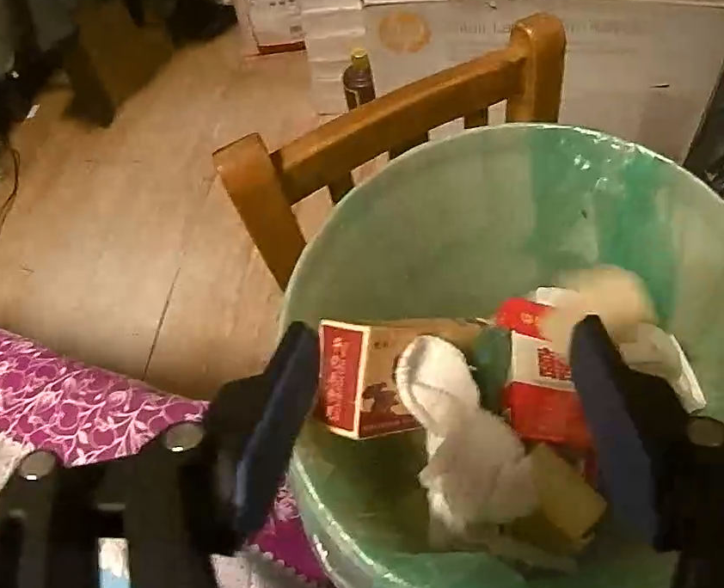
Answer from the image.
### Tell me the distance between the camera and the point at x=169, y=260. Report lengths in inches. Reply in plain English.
The point at x=169, y=260 has a depth from the camera of 38.2 inches.

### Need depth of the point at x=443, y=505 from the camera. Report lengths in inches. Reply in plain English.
The camera sees the point at x=443, y=505 at a depth of 9.2 inches.

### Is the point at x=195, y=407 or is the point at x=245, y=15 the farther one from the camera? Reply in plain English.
Given the point at x=195, y=407 and the point at x=245, y=15, the farther one from the lens is the point at x=245, y=15.

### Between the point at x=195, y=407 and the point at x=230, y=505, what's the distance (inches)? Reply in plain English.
The vector from the point at x=195, y=407 to the point at x=230, y=505 has a length of 8.2 inches.

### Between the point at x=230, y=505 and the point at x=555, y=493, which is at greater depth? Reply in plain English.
Comparing the point at x=230, y=505 with the point at x=555, y=493, the object at greater depth is the point at x=555, y=493.

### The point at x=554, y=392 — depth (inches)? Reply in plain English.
From where the picture was taken, the point at x=554, y=392 is about 10.6 inches away.

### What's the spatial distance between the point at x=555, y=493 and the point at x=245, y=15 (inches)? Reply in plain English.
Between the point at x=555, y=493 and the point at x=245, y=15, the distance is 48.9 inches.

